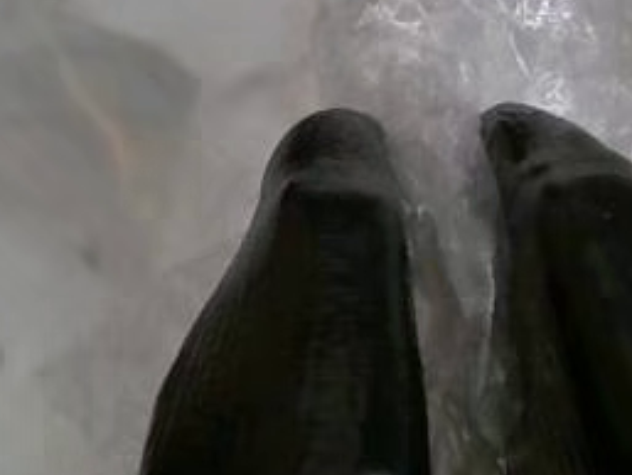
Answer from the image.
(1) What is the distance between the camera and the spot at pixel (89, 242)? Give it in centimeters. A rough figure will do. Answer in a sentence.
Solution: The spot at pixel (89, 242) lies at roughly 73 centimeters from the camera.
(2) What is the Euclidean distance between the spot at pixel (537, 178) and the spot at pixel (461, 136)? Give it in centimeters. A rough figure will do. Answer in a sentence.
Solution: The direct distance between the spot at pixel (537, 178) and the spot at pixel (461, 136) works out to 2 centimeters.
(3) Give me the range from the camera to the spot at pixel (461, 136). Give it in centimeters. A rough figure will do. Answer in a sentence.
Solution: The z-distance from the camera to the spot at pixel (461, 136) is 9 centimeters.
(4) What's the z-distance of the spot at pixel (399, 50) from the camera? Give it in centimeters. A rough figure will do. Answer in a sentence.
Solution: The distance from the camera to the spot at pixel (399, 50) is 11 centimeters.
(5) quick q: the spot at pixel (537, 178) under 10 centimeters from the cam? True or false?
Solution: True
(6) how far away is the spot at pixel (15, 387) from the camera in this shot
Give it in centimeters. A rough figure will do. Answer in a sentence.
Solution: The distance from the camera to the spot at pixel (15, 387) is 72 centimeters.
